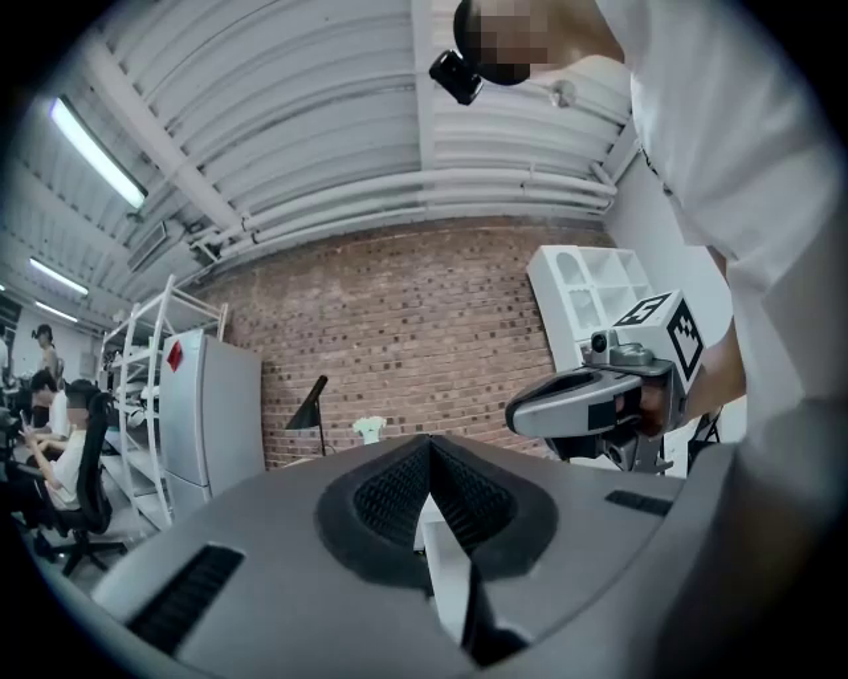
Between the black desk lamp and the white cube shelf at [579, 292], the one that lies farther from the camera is the white cube shelf.
